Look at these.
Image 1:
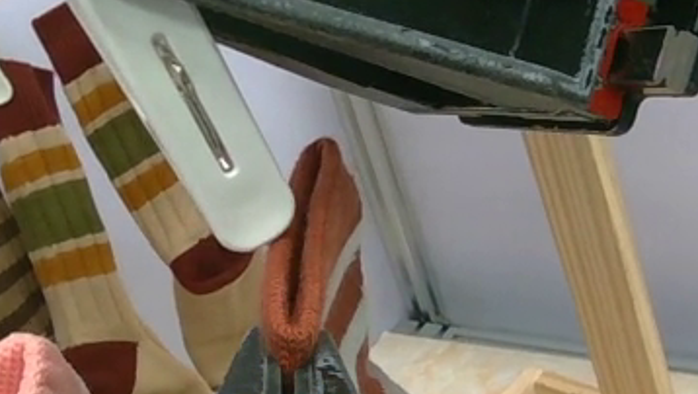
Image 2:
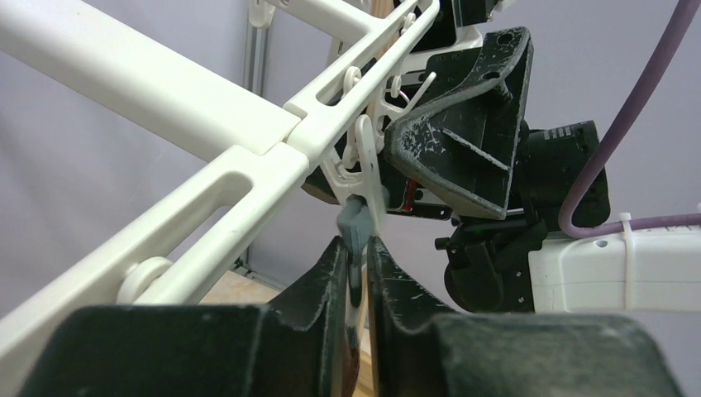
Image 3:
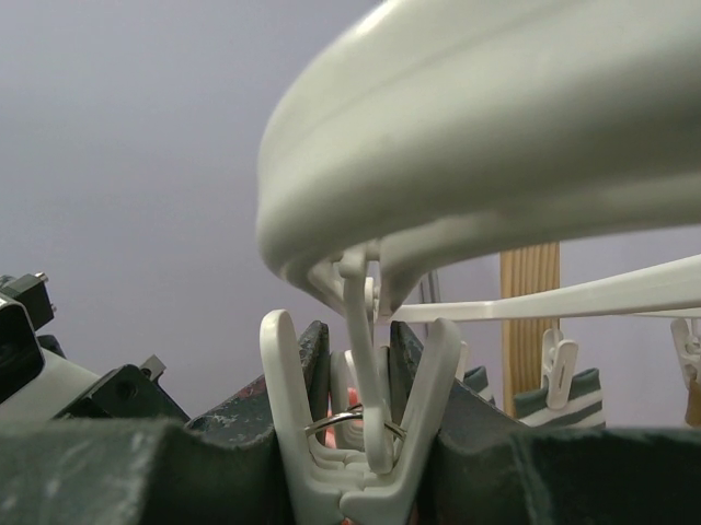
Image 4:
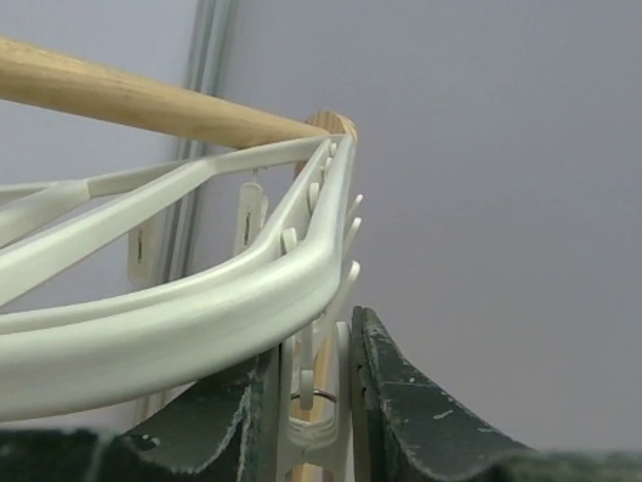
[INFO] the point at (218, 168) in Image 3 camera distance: 78.7 cm
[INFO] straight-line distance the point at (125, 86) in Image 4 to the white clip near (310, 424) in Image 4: 24.2 cm
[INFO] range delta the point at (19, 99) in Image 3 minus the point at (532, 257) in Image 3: 33.0 cm
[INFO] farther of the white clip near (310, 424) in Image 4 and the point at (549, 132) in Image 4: the point at (549, 132) in Image 4
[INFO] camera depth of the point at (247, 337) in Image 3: 83.3 cm
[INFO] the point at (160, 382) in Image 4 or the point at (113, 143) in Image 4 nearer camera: the point at (160, 382) in Image 4
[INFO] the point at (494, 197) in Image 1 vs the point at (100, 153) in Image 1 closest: the point at (100, 153) in Image 1
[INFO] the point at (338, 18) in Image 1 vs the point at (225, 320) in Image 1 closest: the point at (338, 18) in Image 1
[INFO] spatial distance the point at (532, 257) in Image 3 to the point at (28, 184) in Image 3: 70.6 cm
